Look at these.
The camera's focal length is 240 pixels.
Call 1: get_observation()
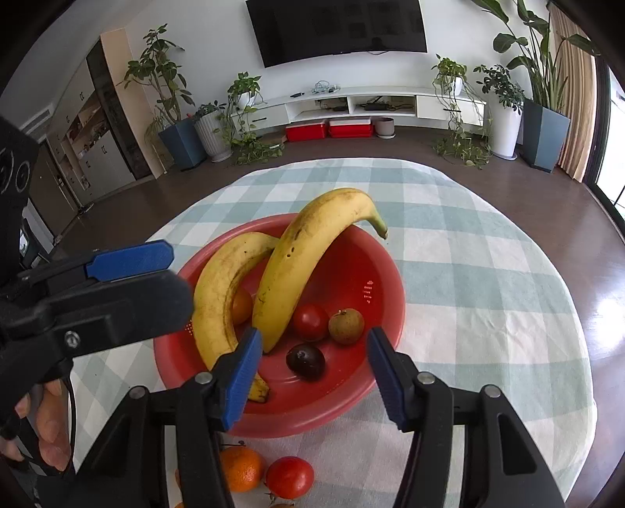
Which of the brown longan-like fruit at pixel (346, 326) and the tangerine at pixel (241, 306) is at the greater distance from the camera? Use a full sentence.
Of the brown longan-like fruit at pixel (346, 326) and the tangerine at pixel (241, 306), the one sitting further away is the tangerine.
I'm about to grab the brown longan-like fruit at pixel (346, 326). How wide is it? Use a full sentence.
To fit around the brown longan-like fruit at pixel (346, 326), the fingers should spread 0.026 meters.
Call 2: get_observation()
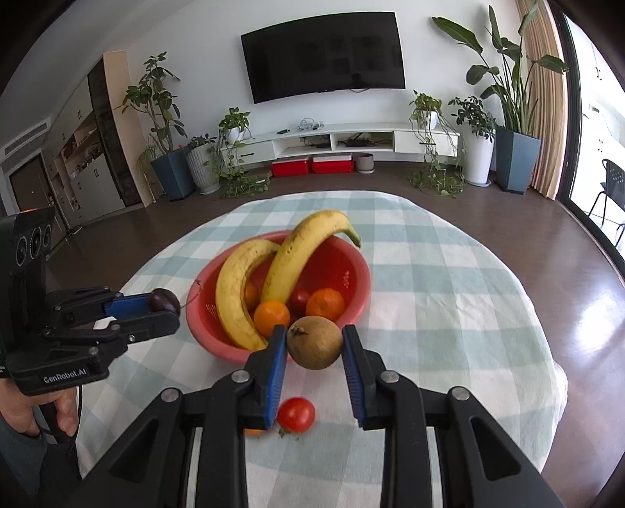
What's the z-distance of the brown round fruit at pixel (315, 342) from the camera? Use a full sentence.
The distance between the camera and the brown round fruit at pixel (315, 342) comes out to 0.100 meters.
